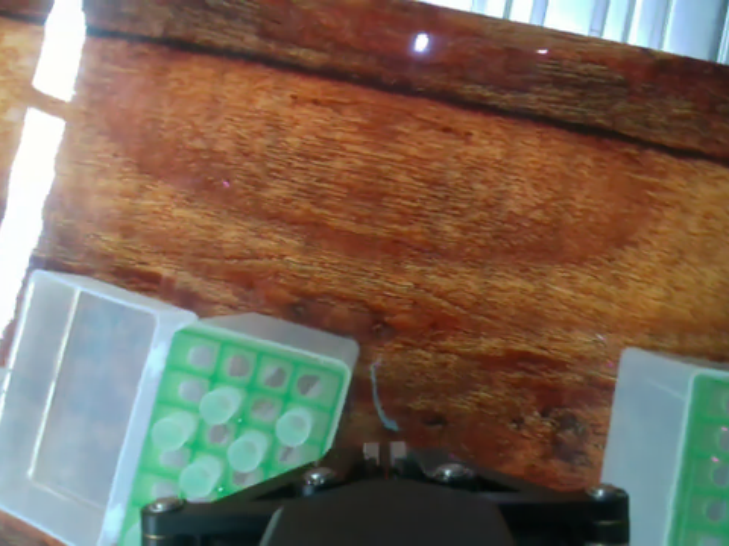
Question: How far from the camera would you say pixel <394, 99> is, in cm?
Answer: About 45.1 centimeters.

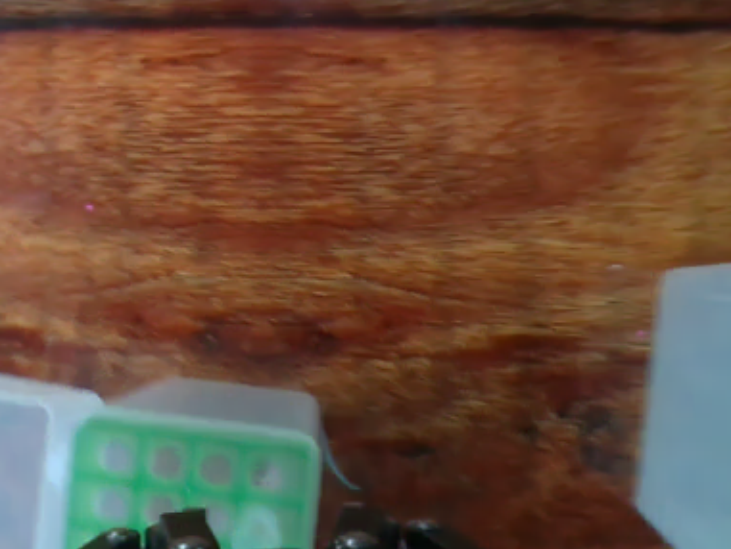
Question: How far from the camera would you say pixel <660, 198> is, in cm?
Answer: About 42.5 centimeters.

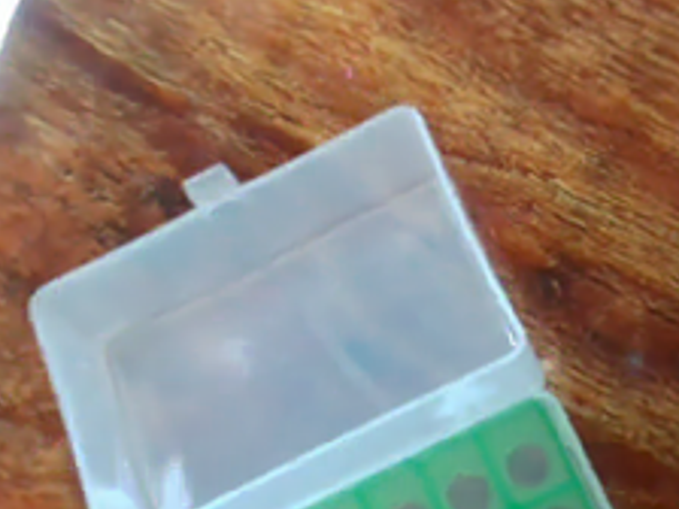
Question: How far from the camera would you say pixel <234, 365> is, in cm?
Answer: About 47.5 centimeters.

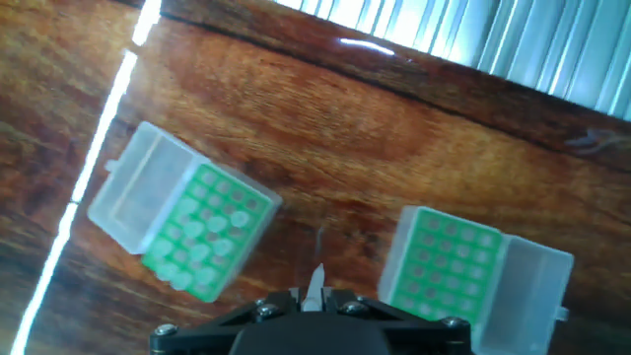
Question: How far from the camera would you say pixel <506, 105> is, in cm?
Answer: About 57.2 centimeters.

